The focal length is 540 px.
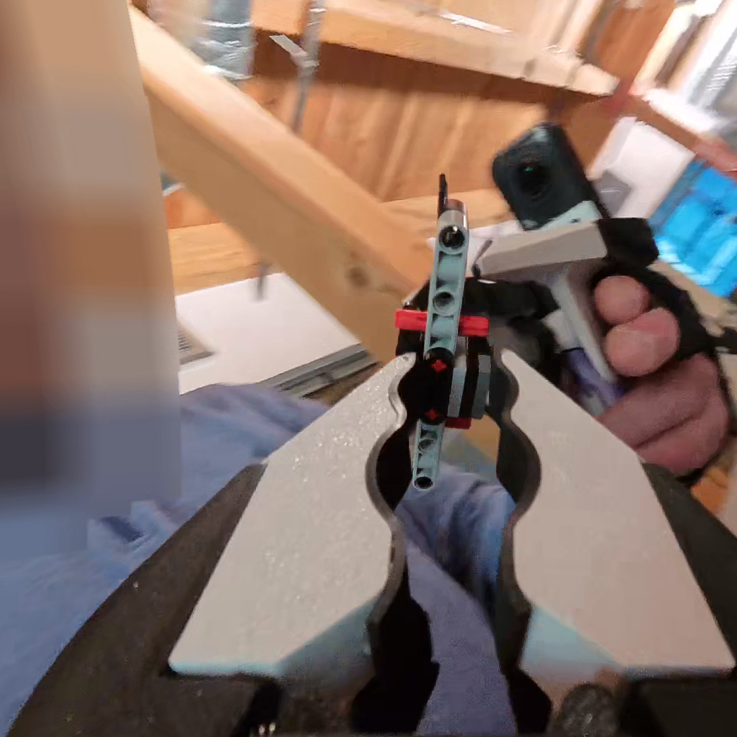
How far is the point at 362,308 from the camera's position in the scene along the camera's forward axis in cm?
100.7

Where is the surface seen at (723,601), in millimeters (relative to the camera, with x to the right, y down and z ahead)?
(46, 30, 62)

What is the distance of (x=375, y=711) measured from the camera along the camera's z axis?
289 millimetres

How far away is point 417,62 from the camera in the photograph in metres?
3.507

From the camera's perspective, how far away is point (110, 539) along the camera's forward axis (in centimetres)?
34.5

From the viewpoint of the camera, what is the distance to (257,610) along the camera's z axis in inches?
2.75

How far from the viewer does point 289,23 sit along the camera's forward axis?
90.93 inches

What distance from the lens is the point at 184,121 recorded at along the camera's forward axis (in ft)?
3.796

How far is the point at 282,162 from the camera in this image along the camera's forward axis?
3.594 feet

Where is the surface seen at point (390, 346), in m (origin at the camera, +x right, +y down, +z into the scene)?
(0.050, -0.036, 0.989)

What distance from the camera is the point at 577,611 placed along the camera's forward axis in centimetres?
6.4

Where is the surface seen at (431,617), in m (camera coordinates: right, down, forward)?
(0.044, 0.166, 0.346)
